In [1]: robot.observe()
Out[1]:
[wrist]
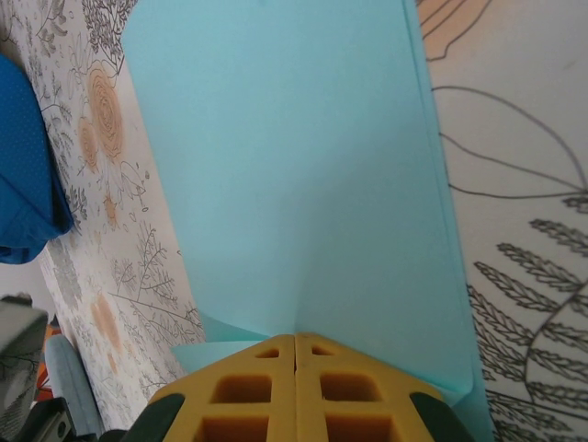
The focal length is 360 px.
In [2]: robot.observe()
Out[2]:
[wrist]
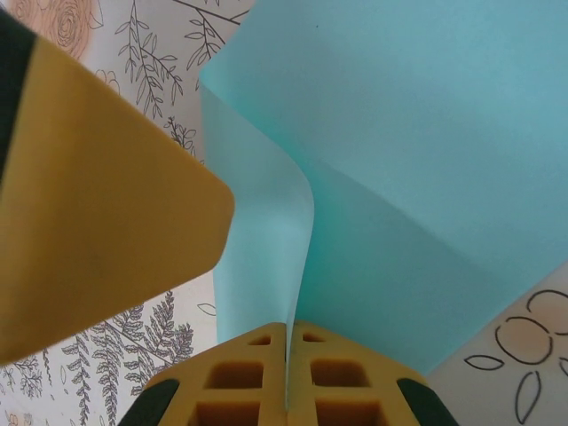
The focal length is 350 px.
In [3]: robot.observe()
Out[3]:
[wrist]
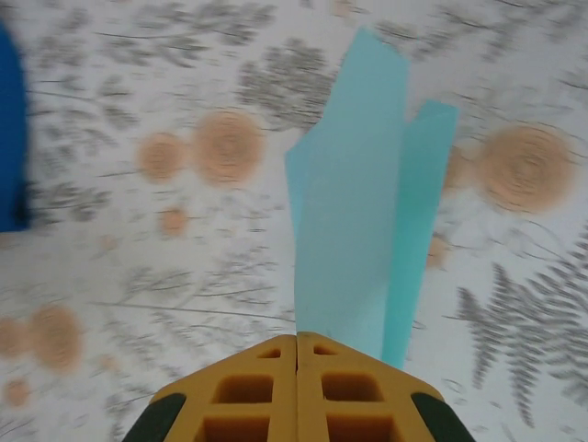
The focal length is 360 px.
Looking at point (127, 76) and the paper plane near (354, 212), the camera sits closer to the paper plane near (354, 212).
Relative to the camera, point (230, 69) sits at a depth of 19.6cm.
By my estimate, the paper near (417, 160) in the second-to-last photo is 7.8cm from the camera.
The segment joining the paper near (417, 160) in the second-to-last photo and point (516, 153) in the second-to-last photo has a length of 1.9cm.
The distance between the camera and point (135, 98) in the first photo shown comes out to 13.2cm.
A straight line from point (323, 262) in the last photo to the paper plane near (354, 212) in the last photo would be 3.0cm long.
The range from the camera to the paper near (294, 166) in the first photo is 8.2cm.
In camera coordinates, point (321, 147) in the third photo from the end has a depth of 7.4cm.
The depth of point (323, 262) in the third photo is 18.7cm.
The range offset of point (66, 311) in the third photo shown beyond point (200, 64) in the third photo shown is 3.4cm.
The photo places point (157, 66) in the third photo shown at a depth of 20.7cm.
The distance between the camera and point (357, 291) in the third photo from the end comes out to 7.7cm.
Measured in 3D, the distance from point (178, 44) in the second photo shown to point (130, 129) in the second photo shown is 8.9cm.
